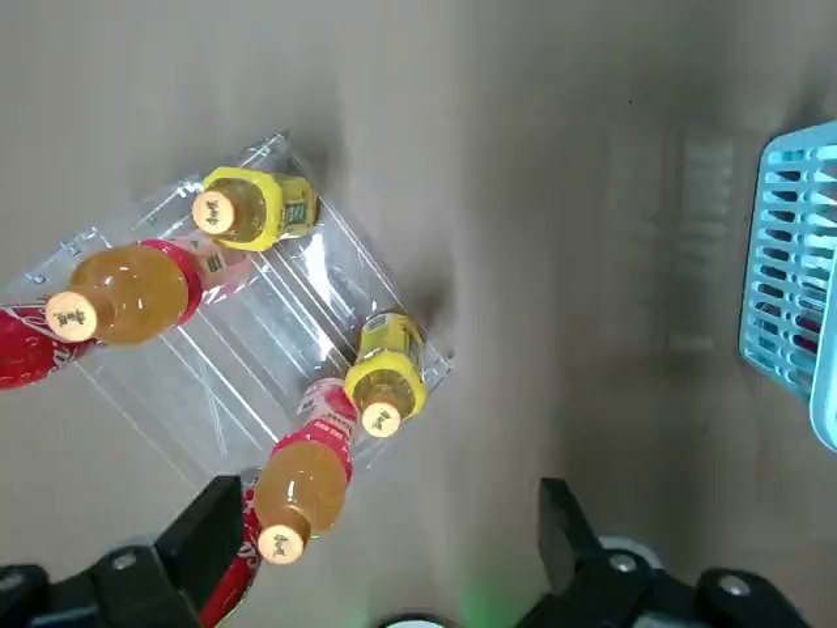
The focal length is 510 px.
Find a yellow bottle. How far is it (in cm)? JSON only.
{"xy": [385, 385], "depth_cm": 40.1}
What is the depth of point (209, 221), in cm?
33.7
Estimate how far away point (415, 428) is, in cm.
61.4
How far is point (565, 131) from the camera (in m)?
0.531
